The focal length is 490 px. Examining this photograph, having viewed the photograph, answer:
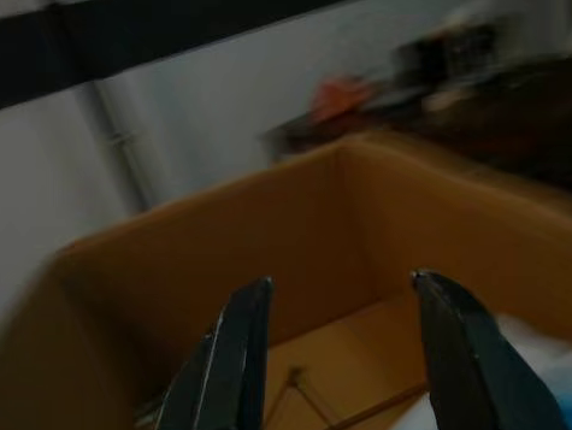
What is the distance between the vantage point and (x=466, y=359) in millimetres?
76

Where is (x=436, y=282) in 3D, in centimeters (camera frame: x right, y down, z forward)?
(3.0, 1.3, 9.6)

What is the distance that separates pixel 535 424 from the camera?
0.06 m

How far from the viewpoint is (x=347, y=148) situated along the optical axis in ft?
1.58

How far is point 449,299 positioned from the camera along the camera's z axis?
0.09 metres

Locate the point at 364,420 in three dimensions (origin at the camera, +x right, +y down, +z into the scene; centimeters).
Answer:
(6.6, 17.5, 40.9)

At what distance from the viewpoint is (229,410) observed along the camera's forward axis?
0.223 feet

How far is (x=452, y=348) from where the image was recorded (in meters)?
0.08

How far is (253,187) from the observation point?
1.583 feet

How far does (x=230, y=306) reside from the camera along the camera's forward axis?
0.09m

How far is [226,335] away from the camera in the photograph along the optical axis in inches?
3.20

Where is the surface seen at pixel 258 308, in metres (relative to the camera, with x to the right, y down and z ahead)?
(-0.005, 0.017, 0.090)
